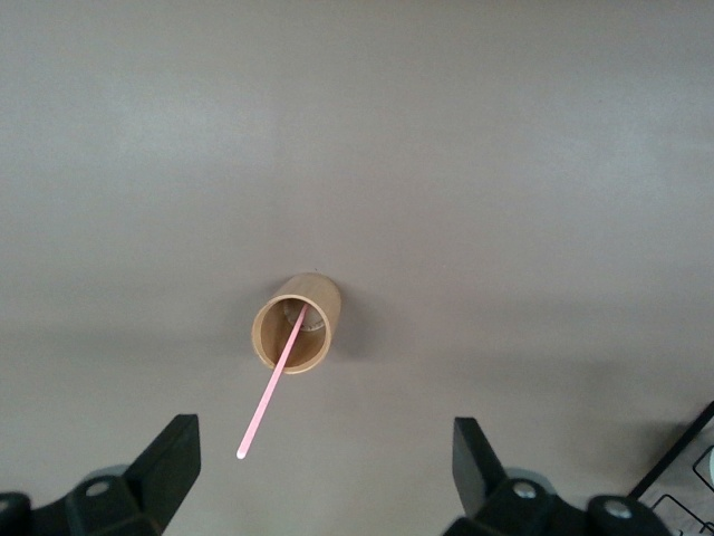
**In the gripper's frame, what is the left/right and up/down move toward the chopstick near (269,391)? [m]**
left by 0.070 metres; down by 0.078 metres

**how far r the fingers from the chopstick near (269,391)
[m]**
0.247 metres

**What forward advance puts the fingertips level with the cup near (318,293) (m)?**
0.301 metres

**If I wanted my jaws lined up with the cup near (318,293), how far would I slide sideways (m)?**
left by 0.030 metres

